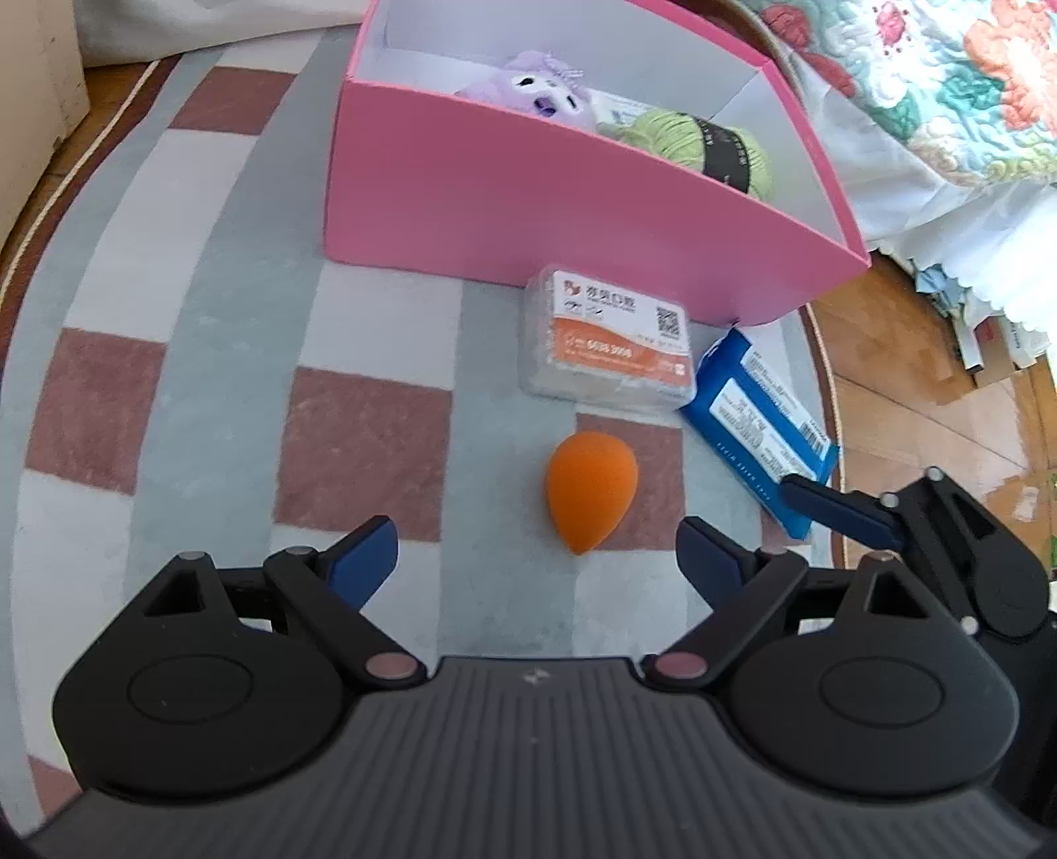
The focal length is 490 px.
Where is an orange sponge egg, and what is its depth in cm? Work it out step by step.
Location: (592, 472)
Edges: (564, 542), (610, 435)
Apparent size = √((610 - 564)² + (542 - 435)²) = 116 px
Physical size ≈ 5.0 cm
Depth = focal length · physical size / apparent size = 490 · 5.0 / 116 = 21.1 cm
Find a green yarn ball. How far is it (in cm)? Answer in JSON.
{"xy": [662, 132], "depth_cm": 25.7}
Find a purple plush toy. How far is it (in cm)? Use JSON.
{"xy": [537, 84], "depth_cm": 26.1}
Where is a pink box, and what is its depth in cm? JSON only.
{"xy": [442, 183], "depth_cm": 17.4}
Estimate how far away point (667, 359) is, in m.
0.243
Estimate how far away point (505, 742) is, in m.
0.045
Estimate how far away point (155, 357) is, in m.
0.170
